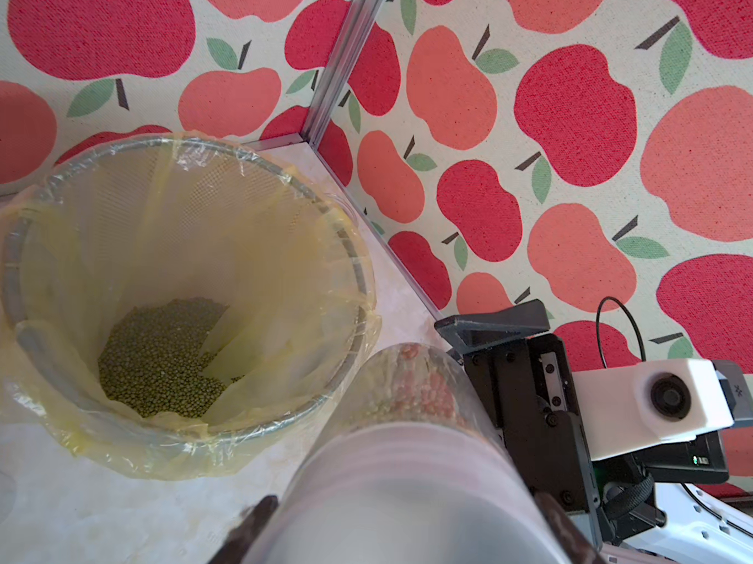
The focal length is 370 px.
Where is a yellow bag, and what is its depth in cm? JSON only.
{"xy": [160, 218], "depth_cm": 33.2}
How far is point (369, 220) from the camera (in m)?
0.843
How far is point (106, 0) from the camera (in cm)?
39.3
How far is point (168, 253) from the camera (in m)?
0.376
